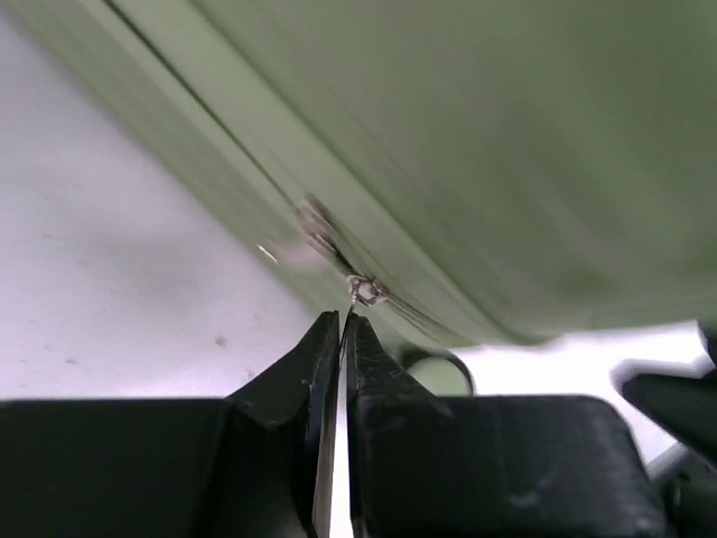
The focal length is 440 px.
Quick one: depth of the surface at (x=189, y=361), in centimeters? 23.5 centimeters.
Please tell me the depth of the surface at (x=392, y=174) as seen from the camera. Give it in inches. 4.7 inches.
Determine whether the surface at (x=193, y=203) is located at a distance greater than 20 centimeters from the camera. Yes.
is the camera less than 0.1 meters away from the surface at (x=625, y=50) Yes.
